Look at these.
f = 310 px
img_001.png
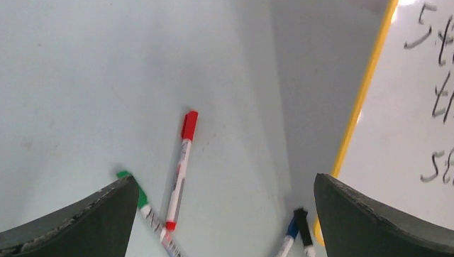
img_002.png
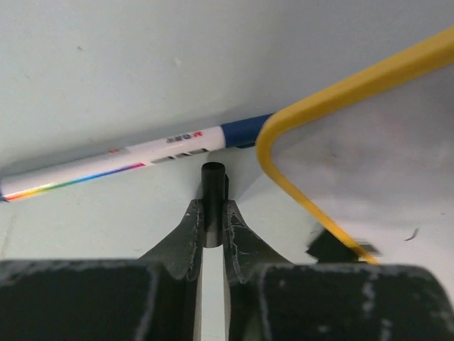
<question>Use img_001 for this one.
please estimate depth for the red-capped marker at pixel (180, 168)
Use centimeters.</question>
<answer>31.9 centimetres</answer>
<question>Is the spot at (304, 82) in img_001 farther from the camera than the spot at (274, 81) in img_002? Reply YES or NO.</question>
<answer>YES</answer>
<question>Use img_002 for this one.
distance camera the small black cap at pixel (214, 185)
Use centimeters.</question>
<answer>13.4 centimetres</answer>
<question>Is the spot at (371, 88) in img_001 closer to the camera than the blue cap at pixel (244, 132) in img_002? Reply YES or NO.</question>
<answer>NO</answer>
